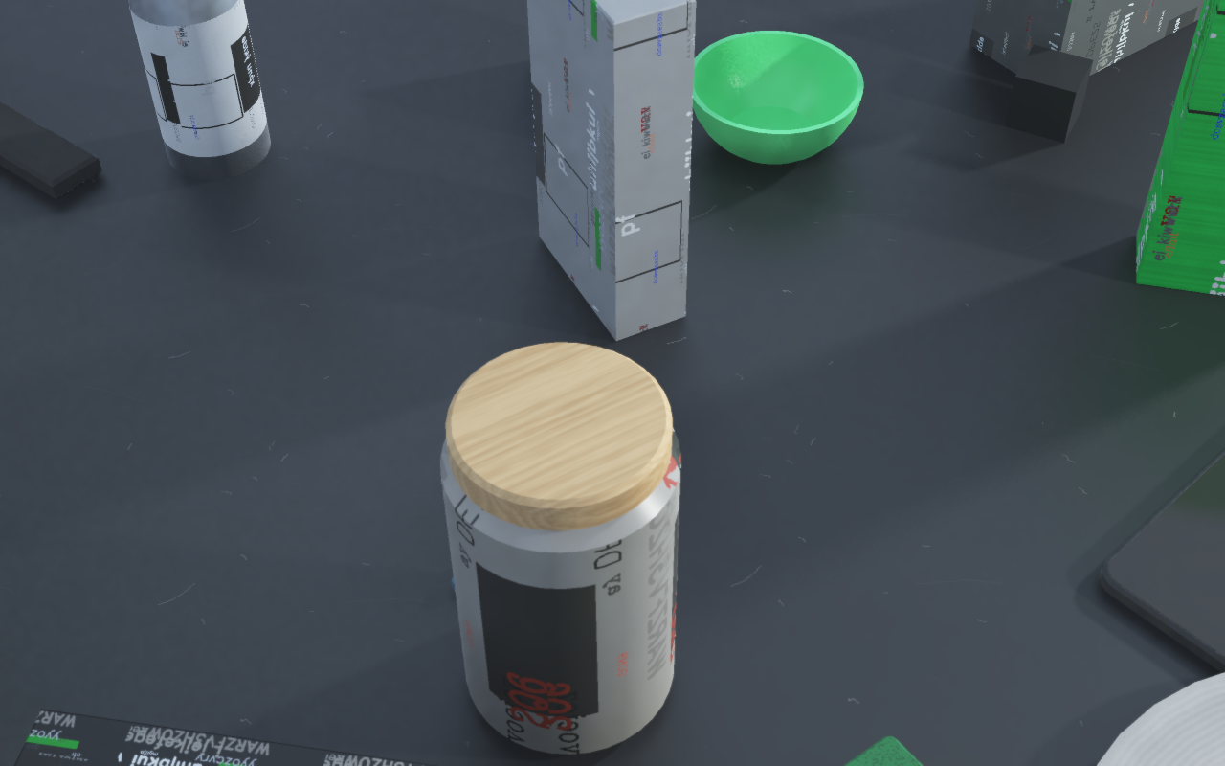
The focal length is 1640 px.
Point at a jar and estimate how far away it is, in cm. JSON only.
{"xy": [564, 543], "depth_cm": 52.4}
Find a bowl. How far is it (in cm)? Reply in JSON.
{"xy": [775, 95], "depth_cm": 89.4}
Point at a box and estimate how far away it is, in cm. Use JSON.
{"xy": [615, 151], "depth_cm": 69.2}
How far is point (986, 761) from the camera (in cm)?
61.3
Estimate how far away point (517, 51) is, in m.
0.940
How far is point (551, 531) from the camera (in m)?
0.524
